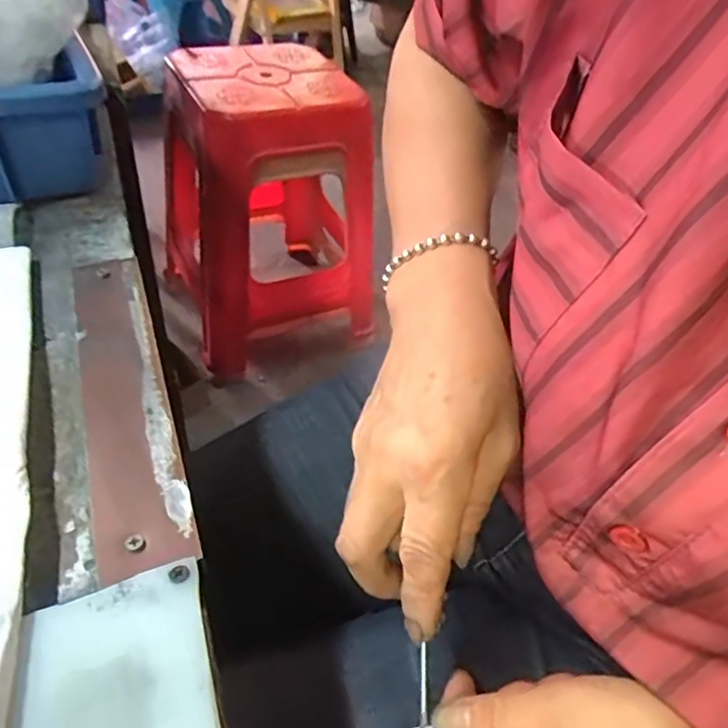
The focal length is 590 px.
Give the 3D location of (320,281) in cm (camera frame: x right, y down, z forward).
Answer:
(-8.2, -15.7, 112.4)

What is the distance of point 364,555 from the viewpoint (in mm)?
248

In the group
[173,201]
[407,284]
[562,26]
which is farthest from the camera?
[173,201]

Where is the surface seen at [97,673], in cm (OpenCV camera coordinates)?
(-8.7, 10.1, 19.3)

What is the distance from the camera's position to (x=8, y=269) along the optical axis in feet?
1.144

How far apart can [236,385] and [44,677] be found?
39.20 inches

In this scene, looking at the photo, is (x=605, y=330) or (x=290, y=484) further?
(x=290, y=484)

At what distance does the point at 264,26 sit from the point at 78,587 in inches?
83.14

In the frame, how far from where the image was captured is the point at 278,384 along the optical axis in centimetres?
120.9

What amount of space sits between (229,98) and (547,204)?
836mm

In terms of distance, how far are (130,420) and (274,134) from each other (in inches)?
29.72

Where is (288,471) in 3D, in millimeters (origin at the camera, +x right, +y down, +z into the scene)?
(-49, 70, 384)

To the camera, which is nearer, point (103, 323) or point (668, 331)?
point (668, 331)

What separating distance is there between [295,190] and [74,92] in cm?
112.3

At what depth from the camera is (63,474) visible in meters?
0.256

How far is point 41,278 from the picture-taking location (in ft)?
1.134

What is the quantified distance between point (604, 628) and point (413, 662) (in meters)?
0.104

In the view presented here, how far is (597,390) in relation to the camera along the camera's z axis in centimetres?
21.1

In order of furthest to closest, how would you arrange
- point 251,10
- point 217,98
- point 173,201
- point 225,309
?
point 251,10, point 173,201, point 225,309, point 217,98

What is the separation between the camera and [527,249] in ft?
0.749

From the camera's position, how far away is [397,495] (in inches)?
9.76

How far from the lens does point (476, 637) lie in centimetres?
33.7

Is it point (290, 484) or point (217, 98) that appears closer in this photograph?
point (290, 484)
